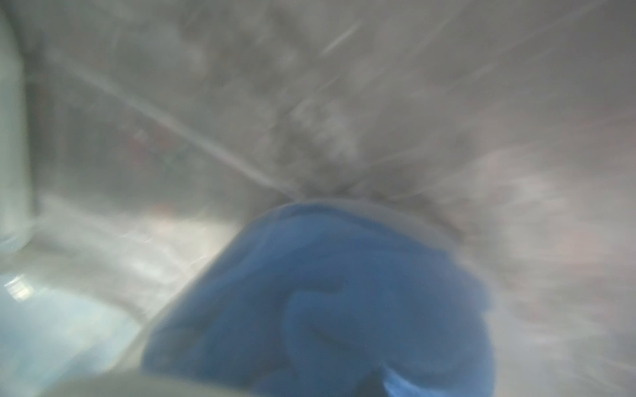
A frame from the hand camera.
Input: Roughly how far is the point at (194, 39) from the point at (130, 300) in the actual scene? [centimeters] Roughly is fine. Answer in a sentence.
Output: The point at (130, 300) lies at a distance from the point at (194, 39) of about 22 centimeters.
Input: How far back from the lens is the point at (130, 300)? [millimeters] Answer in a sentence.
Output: The z-distance from the camera to the point at (130, 300) is 197 millimeters.
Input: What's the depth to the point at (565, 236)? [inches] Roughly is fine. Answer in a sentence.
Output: The point at (565, 236) is at a depth of 4 inches.
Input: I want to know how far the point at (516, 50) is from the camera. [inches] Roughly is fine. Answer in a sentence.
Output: From the lens, the point at (516, 50) is about 3 inches away.
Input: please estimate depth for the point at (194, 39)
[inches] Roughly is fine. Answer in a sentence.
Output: Along the camera's viewing axis, the point at (194, 39) is 4 inches out.
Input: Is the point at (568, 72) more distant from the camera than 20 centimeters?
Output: Nope.
